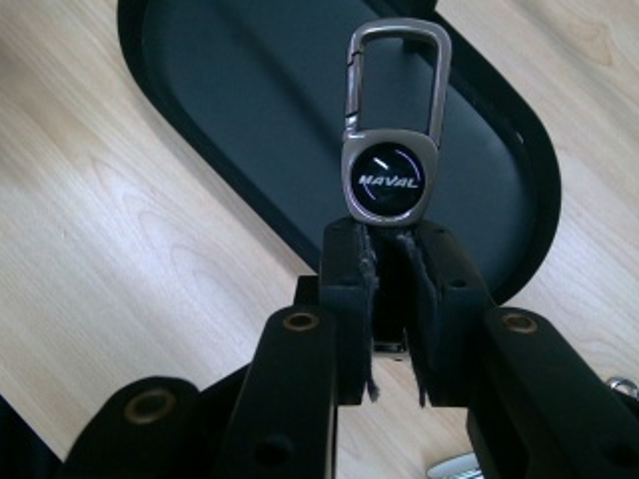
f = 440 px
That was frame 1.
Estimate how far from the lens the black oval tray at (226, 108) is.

0.278 meters

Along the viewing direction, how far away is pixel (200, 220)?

0.277 meters

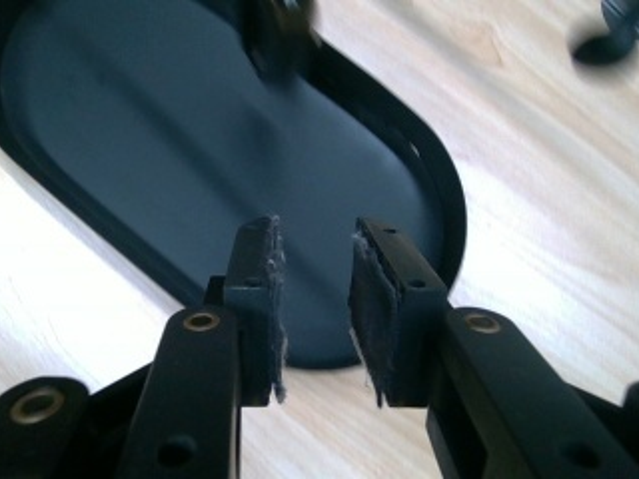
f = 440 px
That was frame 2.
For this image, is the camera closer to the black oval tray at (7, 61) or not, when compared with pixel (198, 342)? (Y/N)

N

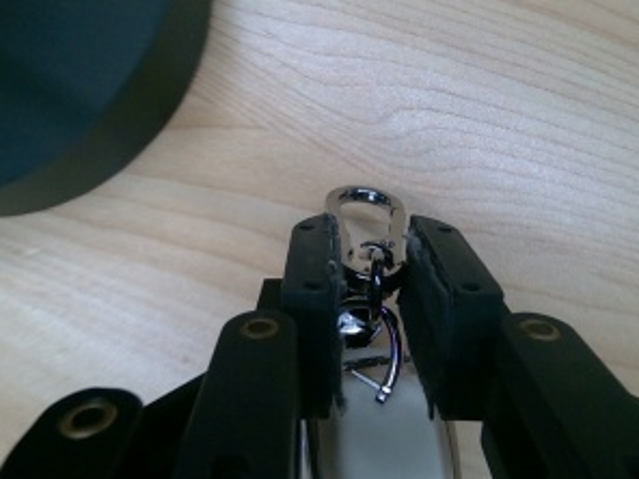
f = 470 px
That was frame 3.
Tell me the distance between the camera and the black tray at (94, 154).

0.140 meters

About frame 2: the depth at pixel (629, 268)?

0.269 meters

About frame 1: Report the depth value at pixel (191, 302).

0.276 meters

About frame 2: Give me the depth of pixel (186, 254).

0.241 meters

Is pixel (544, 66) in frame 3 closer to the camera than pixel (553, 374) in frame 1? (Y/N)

N

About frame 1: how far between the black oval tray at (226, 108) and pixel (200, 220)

0.072 meters

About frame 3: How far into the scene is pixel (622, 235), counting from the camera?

0.142 meters

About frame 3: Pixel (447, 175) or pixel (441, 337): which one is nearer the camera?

pixel (441, 337)

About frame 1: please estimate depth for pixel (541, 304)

0.263 meters

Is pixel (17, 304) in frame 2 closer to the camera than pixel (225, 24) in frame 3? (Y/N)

N

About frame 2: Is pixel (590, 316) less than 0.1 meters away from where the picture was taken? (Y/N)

N

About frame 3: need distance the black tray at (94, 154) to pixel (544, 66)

0.143 meters

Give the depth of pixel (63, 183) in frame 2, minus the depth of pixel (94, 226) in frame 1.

-0.044 meters

